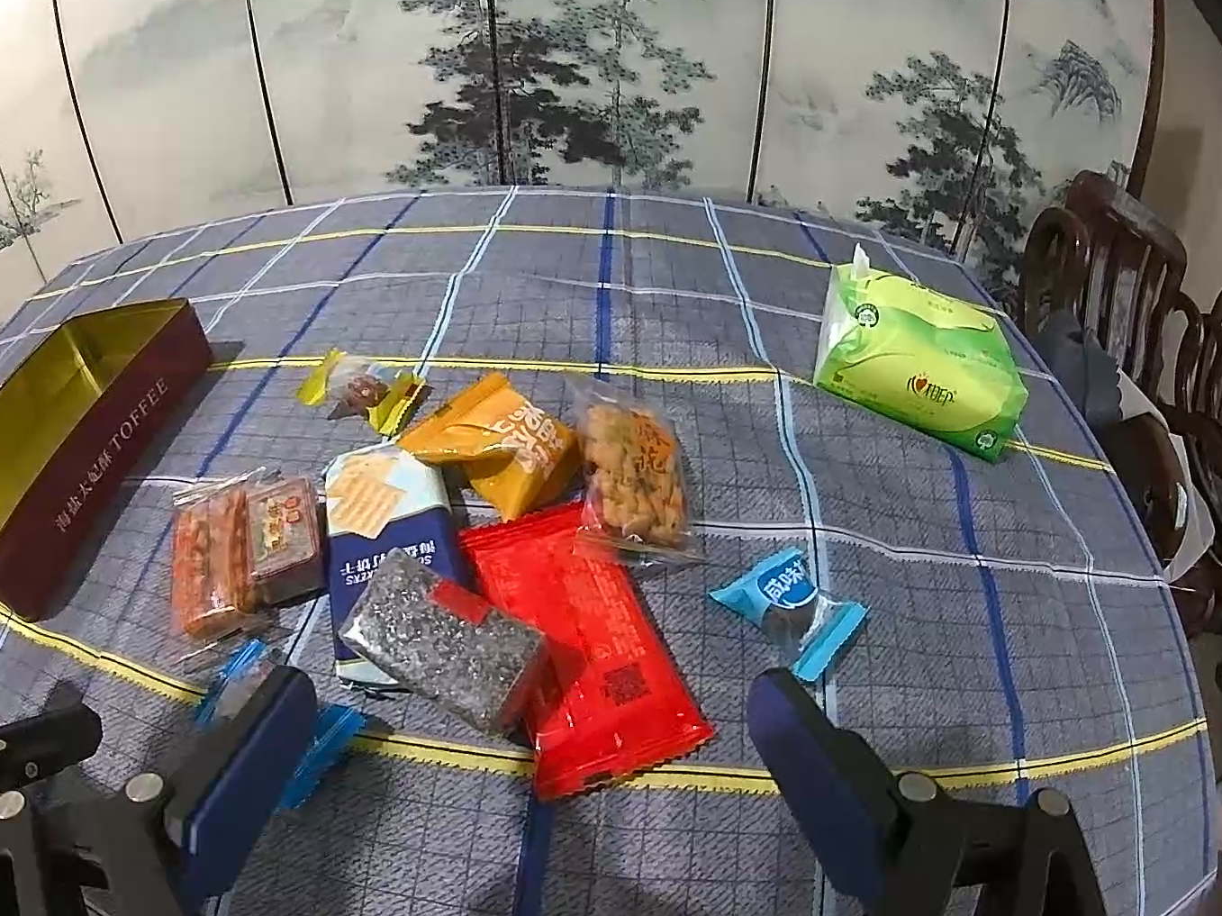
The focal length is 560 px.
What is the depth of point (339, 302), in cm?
37.8
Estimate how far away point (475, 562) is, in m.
0.215
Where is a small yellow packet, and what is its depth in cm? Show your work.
Pixel: (518, 453)
Opposite edges: (469, 479), (530, 402)
Span in pixels = sqrt((530 - 469)**2 + (479 - 402)**2) = 98 px
True span ~ 4.3 cm
Distance from the camera = focal length * true span / span in pixels = 560 * 4.3 / 98 = 24.6 cm
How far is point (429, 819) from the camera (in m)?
0.161
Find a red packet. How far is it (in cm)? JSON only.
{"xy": [612, 710], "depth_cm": 17.3}
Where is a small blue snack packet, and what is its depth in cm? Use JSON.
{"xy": [812, 624], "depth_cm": 18.2}
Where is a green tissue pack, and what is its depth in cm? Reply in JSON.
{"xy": [908, 351], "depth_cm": 24.7}
